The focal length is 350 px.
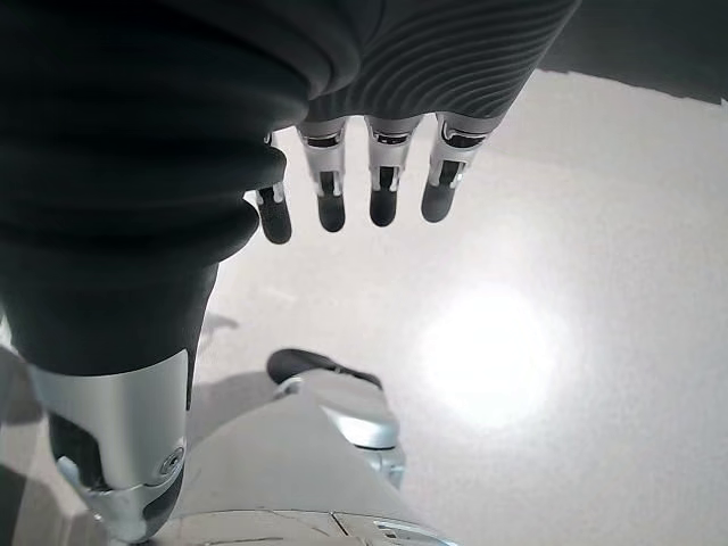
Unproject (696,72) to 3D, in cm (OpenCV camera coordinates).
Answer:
(62.8, -38.1, 64.4)

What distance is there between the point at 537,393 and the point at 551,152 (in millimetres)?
414

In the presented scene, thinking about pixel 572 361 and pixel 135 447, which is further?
pixel 572 361

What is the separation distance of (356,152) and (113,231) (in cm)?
62.1

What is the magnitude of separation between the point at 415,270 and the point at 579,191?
1.055 ft

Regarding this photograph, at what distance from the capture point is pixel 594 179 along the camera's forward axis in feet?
2.030

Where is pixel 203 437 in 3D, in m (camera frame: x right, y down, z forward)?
(-0.252, 0.259, 0.564)

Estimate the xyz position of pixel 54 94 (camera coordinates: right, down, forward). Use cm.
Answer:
(-2.9, -1.7, 3.3)

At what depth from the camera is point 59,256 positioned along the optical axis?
0.041 m

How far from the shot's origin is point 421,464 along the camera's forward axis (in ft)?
1.820

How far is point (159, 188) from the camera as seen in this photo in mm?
41

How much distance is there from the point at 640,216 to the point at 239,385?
744mm

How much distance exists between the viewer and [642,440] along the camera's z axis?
564mm

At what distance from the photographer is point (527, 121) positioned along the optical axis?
2.061 feet

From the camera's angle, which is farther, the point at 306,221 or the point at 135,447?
the point at 306,221

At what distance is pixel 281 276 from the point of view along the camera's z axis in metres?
0.596

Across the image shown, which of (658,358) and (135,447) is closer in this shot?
(135,447)

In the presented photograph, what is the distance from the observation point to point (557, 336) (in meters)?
0.585

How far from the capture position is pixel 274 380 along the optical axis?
574mm

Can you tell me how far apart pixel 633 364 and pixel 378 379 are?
0.422 metres

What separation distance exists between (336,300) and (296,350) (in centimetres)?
10.5
